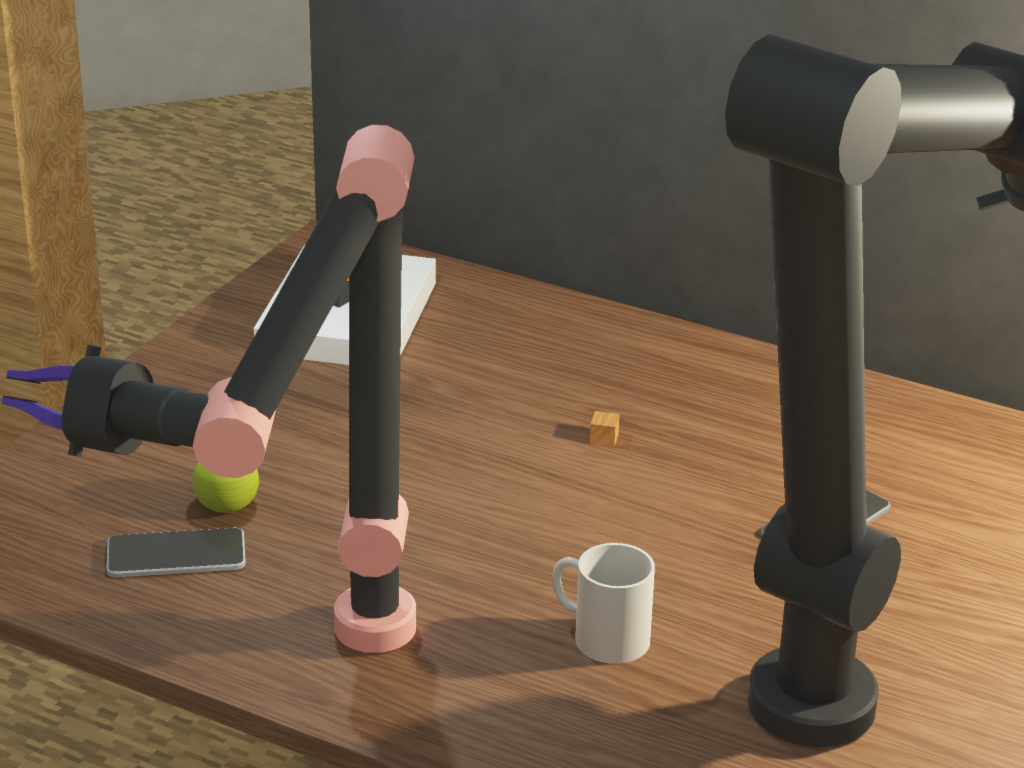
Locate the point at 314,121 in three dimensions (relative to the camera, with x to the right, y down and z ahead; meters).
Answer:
(-0.280, -0.372, 3.159)

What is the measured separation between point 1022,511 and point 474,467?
64.6 cm

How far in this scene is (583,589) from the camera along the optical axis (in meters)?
2.325

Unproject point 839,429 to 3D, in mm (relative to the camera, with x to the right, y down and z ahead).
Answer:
(299, 41, 2033)

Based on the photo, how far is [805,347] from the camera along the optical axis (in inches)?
77.56

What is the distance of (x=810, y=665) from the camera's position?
7.285 ft

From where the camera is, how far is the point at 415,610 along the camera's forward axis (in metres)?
2.372

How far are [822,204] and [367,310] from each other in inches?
19.82

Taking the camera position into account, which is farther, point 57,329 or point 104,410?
point 57,329

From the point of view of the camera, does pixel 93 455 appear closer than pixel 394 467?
No

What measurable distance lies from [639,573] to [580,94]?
0.805 metres

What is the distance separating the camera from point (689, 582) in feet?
8.122

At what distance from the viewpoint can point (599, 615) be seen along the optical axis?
232.3 cm

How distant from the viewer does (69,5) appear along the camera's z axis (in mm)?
3618

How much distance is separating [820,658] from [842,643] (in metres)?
0.027

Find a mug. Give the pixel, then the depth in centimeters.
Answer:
[610,601], 230.9 centimeters

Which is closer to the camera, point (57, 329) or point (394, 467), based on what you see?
point (394, 467)

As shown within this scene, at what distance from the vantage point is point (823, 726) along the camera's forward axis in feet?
7.293
